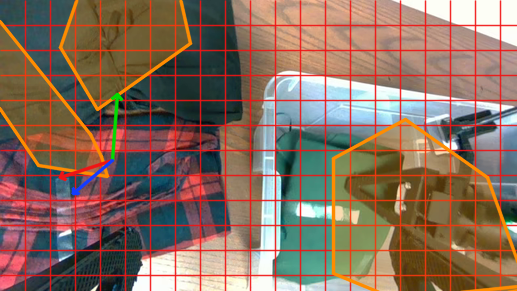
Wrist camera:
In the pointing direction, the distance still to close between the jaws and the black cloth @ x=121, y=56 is 24 cm.
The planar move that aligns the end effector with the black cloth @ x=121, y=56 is 16 cm left and 3 cm up.
